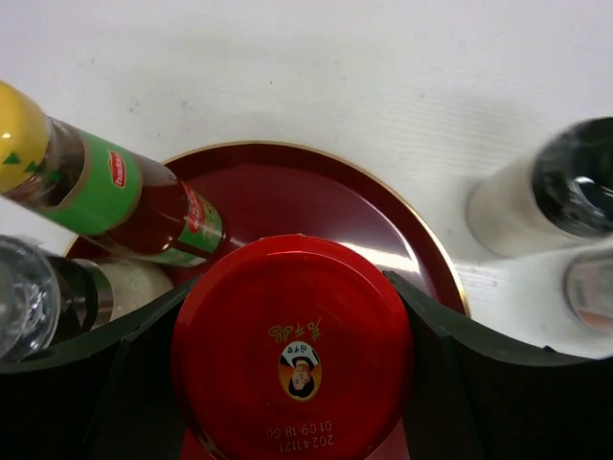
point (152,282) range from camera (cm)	25.0
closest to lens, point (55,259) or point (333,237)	point (55,259)
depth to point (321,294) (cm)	9.7
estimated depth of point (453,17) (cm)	31.2
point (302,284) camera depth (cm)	9.7
